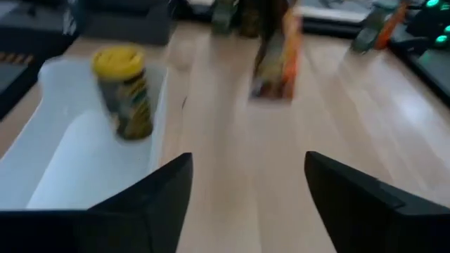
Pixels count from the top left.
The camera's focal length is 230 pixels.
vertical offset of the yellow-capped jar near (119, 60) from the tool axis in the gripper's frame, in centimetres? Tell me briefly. The gripper should go 4cm up.
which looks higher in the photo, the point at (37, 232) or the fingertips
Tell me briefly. In the photo, the fingertips appear higher than the point at (37, 232).
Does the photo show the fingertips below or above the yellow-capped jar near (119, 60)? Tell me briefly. The fingertips appear below the yellow-capped jar near (119, 60) in the photo.
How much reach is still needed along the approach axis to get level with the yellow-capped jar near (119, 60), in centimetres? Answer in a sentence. Along the gripper's pointing direction, the yellow-capped jar near (119, 60) lies ahead of the fingertips by 14cm.
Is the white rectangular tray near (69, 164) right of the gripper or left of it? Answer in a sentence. To grasp the white rectangular tray near (69, 164), the jaws have to slide left.
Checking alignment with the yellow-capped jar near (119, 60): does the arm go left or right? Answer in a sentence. To grasp the yellow-capped jar near (119, 60), the jaws have to slide left.
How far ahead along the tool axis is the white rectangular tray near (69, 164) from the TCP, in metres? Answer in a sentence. The along-axis distance from the fingertips to the white rectangular tray near (69, 164) works out to 0.13m.
